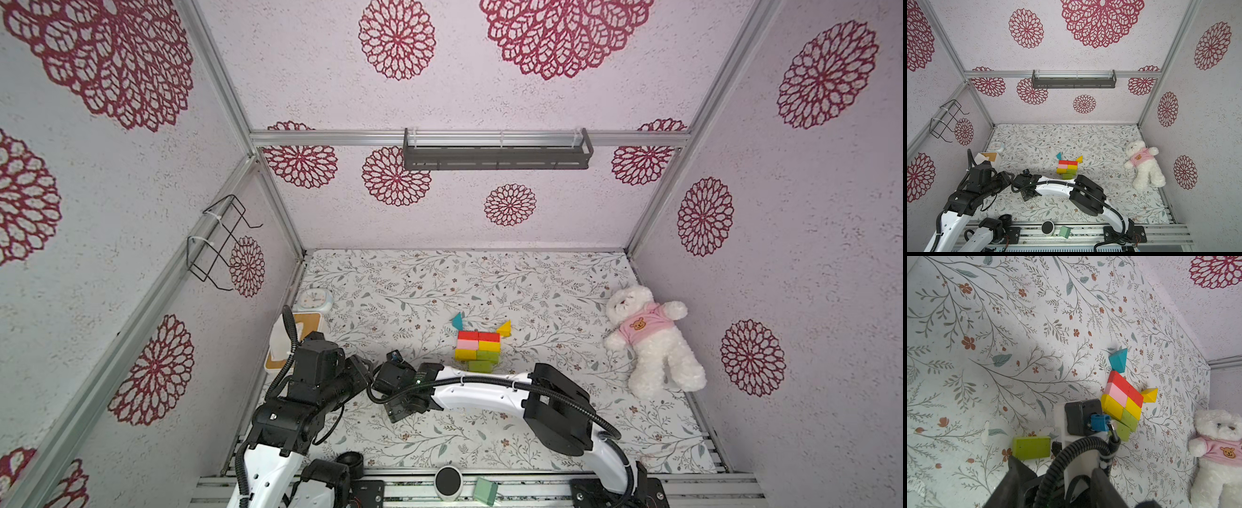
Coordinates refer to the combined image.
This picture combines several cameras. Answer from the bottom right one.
### So is the pink block located at 1121,400 left of the fingers, or right of them?
right

### What's the horizontal offset of the loose lime block located at 1031,447 from the tool tip in this view in mm?
left by 40

### If the hand keeps moving straight where it points, how far until the fingertips are level with the loose lime block located at 1031,447 in mm?
129

### Along the approach direction, how far is the pink block located at 1121,400 past the fingertips in mm?
264

